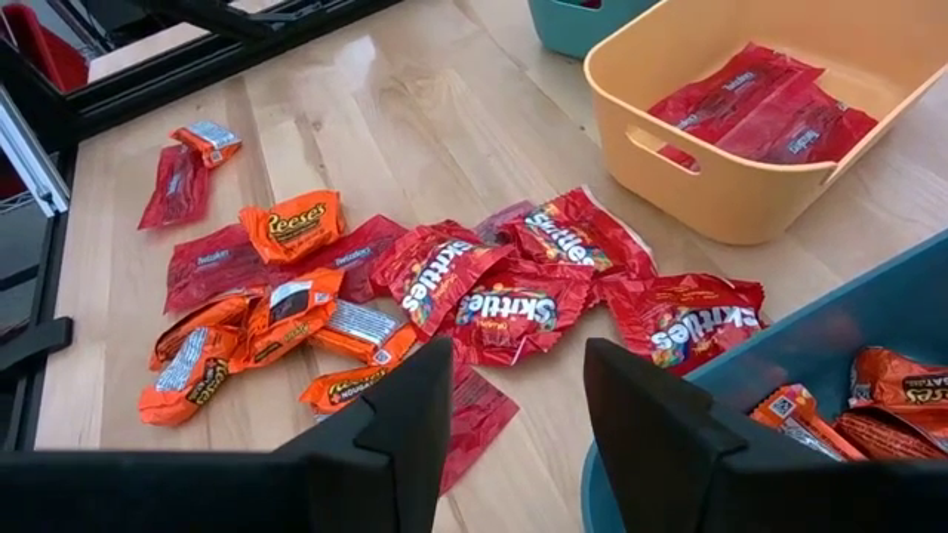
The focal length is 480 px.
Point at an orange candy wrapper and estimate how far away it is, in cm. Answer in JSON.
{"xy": [294, 228], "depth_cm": 33.8}
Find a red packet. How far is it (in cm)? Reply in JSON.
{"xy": [175, 206], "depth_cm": 40.3}
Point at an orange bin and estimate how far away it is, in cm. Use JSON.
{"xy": [874, 39], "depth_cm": 31.0}
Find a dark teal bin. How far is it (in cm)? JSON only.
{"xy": [886, 310], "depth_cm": 19.9}
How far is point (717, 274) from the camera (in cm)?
27.2
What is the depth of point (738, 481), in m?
0.055
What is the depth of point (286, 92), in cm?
47.6
